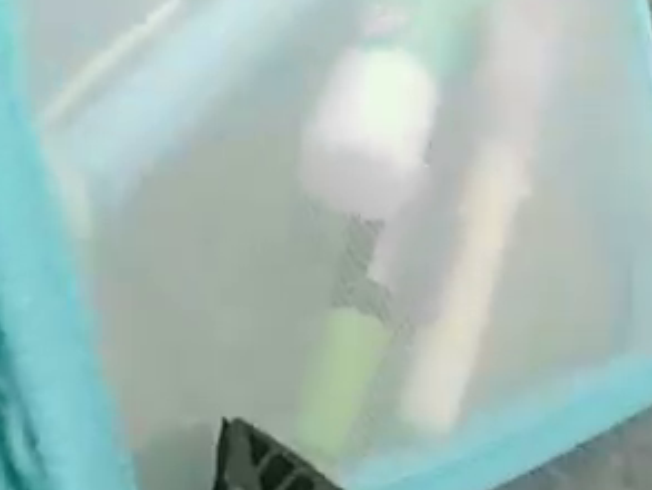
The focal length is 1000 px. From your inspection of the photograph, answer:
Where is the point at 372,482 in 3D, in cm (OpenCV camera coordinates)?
(1.0, 4.8, 20.4)

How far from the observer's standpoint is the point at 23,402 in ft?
0.306

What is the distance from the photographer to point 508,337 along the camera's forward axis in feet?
0.754

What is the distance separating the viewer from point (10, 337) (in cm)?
9.2

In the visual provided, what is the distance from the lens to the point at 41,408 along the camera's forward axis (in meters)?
0.092

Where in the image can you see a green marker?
[363,252]

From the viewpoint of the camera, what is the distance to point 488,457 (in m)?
0.217

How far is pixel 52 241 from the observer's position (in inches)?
3.71

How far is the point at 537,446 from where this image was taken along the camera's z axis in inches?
8.79

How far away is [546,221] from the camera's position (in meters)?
0.239
